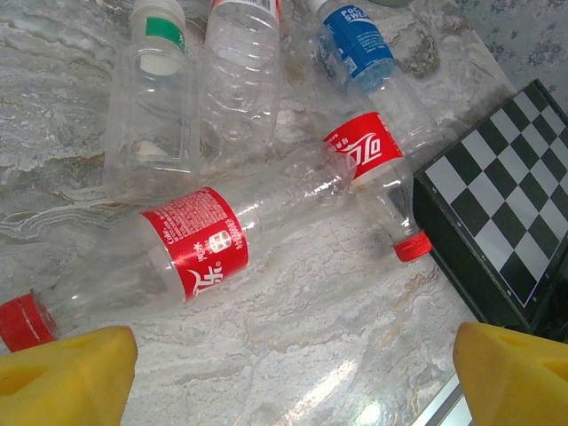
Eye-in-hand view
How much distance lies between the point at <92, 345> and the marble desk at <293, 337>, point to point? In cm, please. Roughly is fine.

20 cm.

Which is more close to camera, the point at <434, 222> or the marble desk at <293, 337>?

The marble desk at <293, 337>.

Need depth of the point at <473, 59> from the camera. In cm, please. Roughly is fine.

54 cm.

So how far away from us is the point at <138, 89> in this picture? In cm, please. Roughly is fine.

23 cm.

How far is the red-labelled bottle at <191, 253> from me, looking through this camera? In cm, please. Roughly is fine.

19 cm.

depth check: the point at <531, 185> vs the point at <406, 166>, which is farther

The point at <531, 185>.

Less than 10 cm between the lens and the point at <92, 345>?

Yes.

